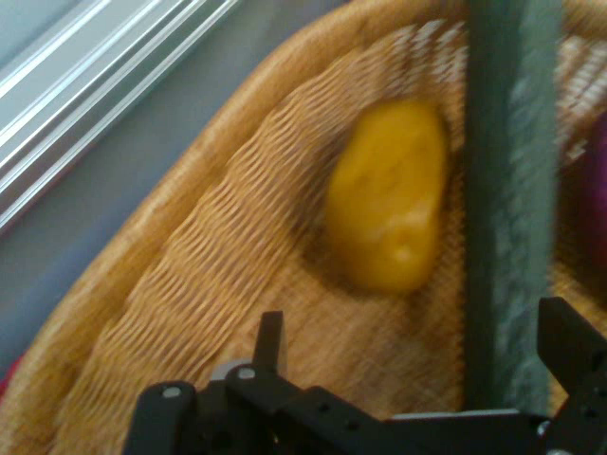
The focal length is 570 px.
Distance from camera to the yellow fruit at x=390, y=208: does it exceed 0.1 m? Yes
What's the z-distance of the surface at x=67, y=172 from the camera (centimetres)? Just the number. 44.4
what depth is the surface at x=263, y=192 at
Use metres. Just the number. 0.276
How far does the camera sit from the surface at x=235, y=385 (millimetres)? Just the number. 124
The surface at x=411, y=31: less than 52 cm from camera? Yes
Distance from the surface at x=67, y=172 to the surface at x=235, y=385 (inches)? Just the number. 14.5
